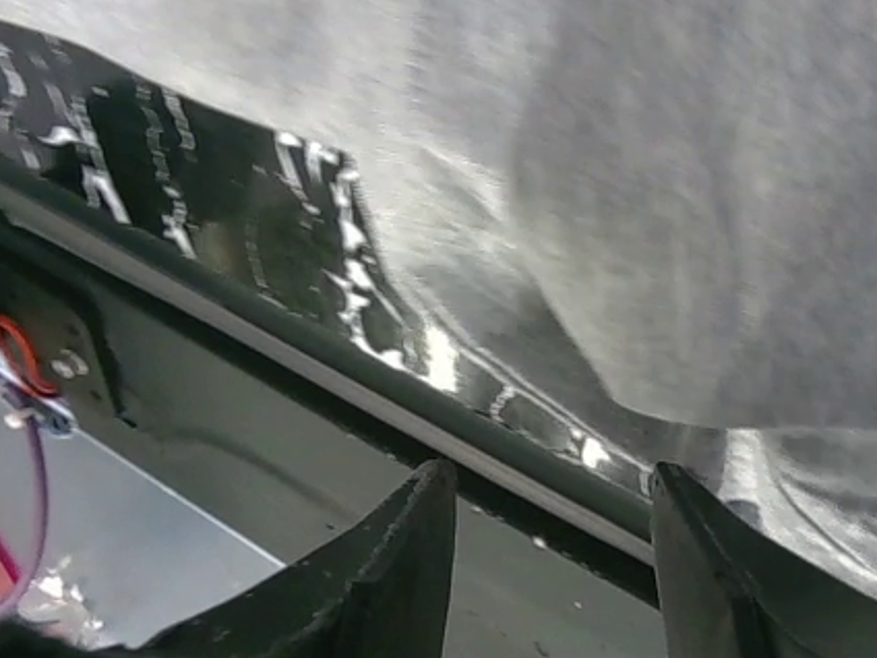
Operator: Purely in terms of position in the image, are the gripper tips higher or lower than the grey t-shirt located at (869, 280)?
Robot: Lower.
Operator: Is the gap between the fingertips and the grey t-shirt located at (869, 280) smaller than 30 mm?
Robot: No.
